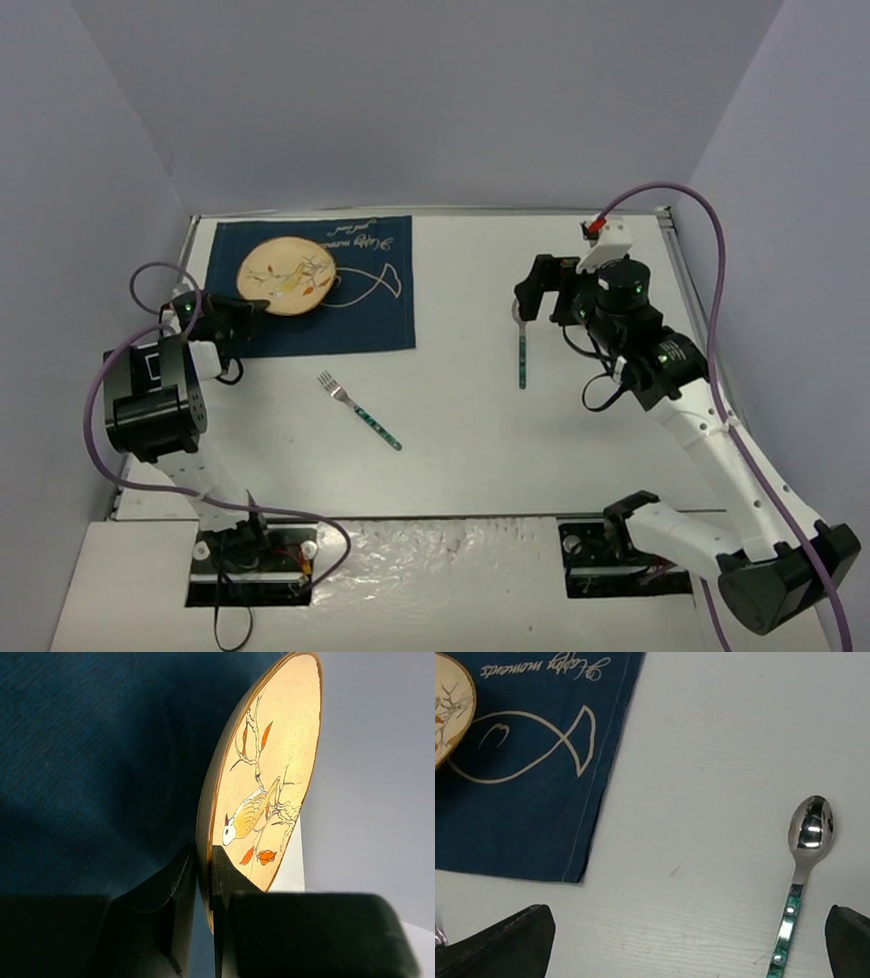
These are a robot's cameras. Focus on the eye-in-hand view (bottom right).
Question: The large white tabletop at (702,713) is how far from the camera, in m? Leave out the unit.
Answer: 0.527

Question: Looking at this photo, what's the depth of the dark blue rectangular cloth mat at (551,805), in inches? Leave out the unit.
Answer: 20.9

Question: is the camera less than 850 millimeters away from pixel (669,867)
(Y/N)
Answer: Y

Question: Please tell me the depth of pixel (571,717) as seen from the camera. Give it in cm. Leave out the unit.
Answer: 57.8

